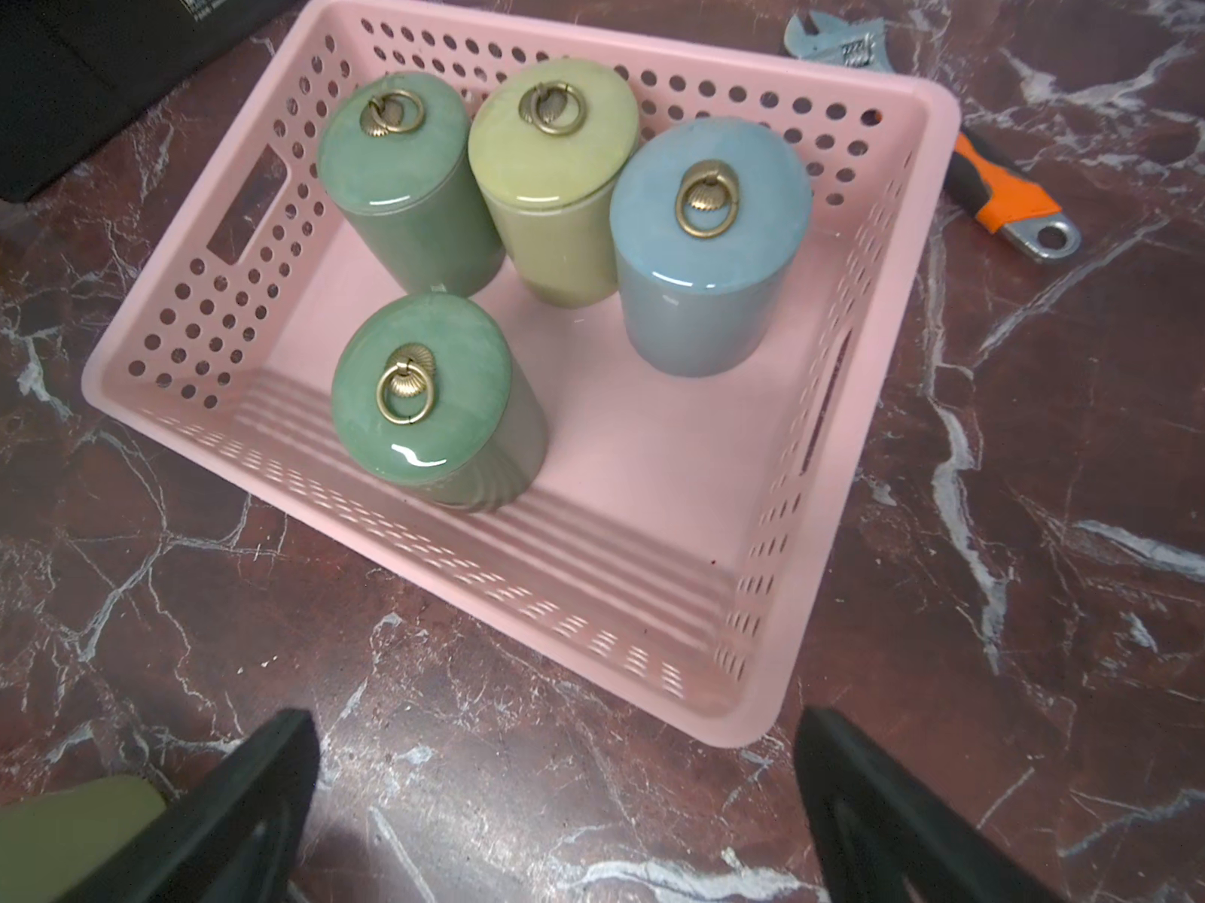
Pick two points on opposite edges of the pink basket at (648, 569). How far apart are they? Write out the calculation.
Physical size ≈ 25.5 cm
Edge pixels: (410, 578), (701, 46)
Size in the image = √((701 − 410)² + (578 − 46)²) = 606 px
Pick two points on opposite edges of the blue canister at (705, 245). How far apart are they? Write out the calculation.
Physical size ≈ 7.4 cm
Edge pixels: (611, 208), (783, 277)
Size in the image = √((783 − 611)² + (277 − 208)²) = 185 px
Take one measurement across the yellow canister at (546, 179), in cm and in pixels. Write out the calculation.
Physical size ≈ 6.6 cm
Edge pixels: (471, 169), (612, 188)
Size in the image = √((612 − 471)² + (188 − 169)²) = 142 px
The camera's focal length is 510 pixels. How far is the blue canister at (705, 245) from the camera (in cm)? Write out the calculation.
Distance from the camera = focal length × physical size ÷ size in the image = 510 × 7.4 ÷ 185 = 20.4 cm
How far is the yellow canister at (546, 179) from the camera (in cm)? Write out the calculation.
Distance from the camera = focal length × physical size ÷ size in the image = 510 × 6.6 ÷ 142 = 23.7 cm
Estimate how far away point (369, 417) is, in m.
0.204
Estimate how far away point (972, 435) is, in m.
0.247
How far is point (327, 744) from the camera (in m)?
0.266
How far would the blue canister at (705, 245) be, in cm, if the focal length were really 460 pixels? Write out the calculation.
Distance from the camera = focal length × physical size ÷ size in the image = 460 × 7.4 ÷ 185 = 18.4 cm
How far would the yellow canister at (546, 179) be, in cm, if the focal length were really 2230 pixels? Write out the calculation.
Distance from the camera = focal length × physical size ÷ size in the image = 2230 × 6.6 ÷ 142 = 103.6 cm
